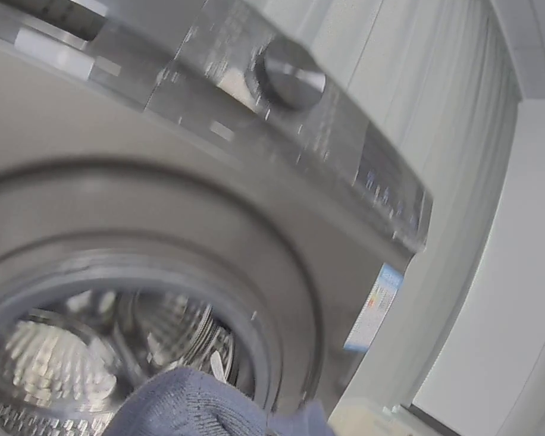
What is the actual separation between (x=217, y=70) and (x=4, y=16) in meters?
0.138

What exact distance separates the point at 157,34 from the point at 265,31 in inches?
3.62

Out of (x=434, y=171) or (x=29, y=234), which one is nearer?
(x=29, y=234)

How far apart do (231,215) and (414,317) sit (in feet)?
5.677

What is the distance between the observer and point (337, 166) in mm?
278

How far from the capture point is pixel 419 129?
1.316m

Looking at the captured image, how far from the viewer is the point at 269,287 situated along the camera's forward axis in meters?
0.281

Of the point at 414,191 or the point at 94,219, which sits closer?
the point at 94,219

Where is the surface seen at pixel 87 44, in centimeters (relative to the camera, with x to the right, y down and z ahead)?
(-10.6, -10.8, 15.5)

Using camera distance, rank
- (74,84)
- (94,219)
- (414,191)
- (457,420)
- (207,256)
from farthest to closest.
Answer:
(457,420) → (414,191) → (207,256) → (94,219) → (74,84)

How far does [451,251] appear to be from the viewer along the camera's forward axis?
174.3 centimetres

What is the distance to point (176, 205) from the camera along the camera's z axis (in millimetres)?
216

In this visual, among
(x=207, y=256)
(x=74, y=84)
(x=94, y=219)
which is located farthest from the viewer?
(x=207, y=256)

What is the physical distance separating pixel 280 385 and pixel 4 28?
15.52 inches

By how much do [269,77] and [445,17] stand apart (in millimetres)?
1755

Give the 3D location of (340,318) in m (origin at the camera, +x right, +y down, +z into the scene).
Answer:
(0.080, 0.113, 0.340)

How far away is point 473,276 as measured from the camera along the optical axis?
213.9 cm

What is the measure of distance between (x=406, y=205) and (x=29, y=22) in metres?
0.393

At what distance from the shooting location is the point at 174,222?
0.715 feet

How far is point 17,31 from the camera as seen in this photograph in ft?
0.426

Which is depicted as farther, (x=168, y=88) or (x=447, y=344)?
(x=447, y=344)

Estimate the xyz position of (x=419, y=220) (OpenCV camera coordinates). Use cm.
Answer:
(19.3, 0.0, 39.2)

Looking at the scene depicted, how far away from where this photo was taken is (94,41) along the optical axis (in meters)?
0.157
